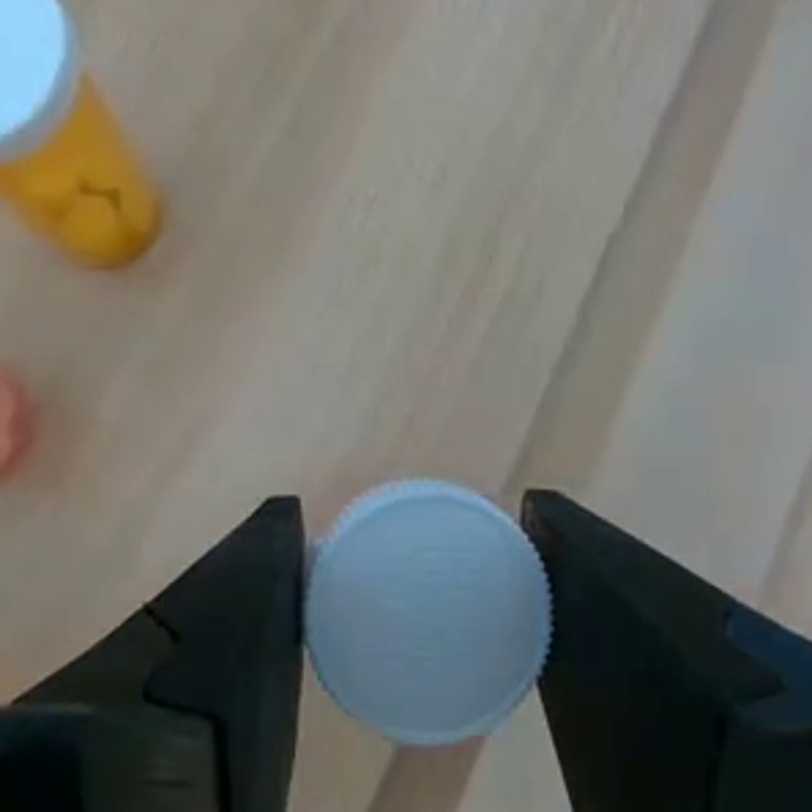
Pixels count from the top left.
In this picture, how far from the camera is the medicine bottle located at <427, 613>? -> 3.5 in
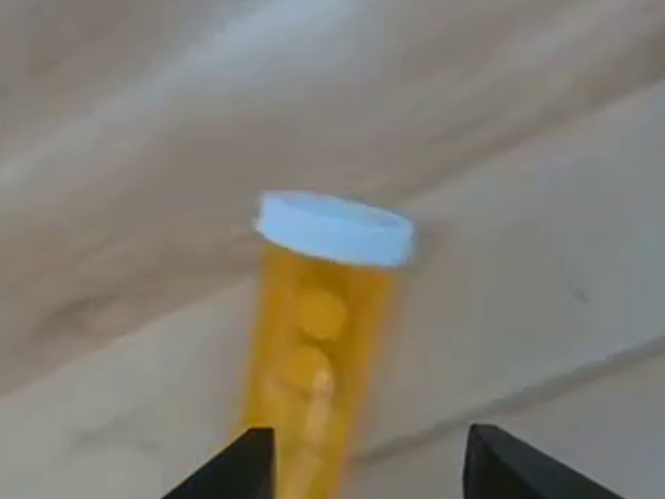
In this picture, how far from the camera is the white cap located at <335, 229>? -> 5.1 in
